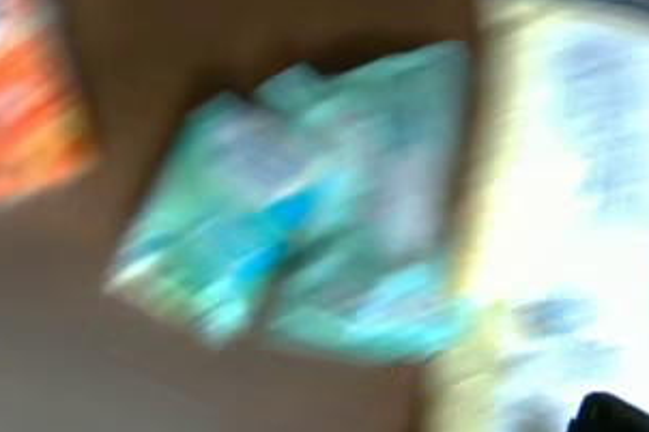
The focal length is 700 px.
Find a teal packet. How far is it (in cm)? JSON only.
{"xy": [231, 200], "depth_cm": 24.8}
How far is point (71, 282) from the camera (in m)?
0.272
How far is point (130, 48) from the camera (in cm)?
27.7
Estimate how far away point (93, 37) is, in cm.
27.5
